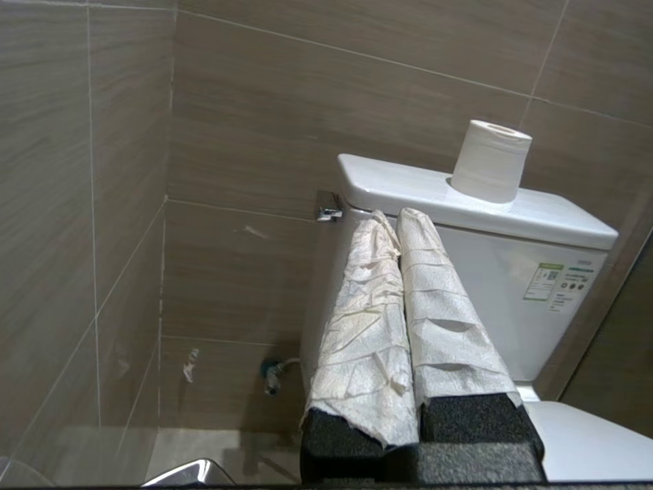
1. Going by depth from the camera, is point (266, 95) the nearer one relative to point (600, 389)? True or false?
True
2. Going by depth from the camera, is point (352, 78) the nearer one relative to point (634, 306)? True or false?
True
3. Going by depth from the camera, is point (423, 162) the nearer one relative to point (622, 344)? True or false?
True
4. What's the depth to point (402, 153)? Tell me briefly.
That's 79.1 cm.
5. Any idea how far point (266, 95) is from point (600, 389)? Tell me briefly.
About 108.5 cm.
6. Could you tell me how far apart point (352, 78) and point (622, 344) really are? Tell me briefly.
Just about 91.4 cm.
